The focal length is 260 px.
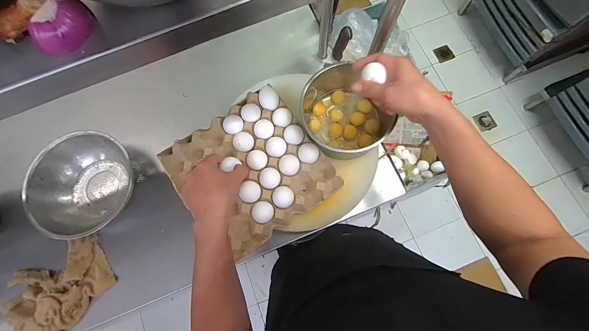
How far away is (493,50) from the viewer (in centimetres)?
163.8

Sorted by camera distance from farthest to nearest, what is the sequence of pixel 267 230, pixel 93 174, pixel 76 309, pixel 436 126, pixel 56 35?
1. pixel 93 174
2. pixel 76 309
3. pixel 267 230
4. pixel 436 126
5. pixel 56 35

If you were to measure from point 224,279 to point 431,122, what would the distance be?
15.04 inches

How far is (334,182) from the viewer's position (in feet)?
1.781

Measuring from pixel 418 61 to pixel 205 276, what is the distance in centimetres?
179.9

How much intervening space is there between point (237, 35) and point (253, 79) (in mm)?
131

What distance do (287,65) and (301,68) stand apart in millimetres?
66

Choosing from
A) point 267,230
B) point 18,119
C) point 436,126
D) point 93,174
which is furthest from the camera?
point 18,119

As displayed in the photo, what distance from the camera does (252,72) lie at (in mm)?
798

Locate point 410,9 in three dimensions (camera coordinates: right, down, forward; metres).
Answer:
(0.894, -1.209, 2.041)

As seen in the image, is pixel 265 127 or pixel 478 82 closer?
pixel 265 127

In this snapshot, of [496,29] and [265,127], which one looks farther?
[496,29]

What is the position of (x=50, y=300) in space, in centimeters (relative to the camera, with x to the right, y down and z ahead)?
(-55.5, 30.8, 60.3)

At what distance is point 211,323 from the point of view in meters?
0.378

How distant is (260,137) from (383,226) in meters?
1.159

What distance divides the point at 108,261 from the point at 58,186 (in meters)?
0.233

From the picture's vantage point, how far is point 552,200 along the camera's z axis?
1.497 meters

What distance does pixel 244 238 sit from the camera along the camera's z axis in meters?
0.519

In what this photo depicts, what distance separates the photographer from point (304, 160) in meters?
0.542

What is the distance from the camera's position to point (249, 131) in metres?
0.561

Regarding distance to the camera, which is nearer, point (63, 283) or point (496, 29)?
point (63, 283)

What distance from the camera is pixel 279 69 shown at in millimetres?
798

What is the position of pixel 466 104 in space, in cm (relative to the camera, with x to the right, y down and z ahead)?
(105.4, -37.4, 162.0)
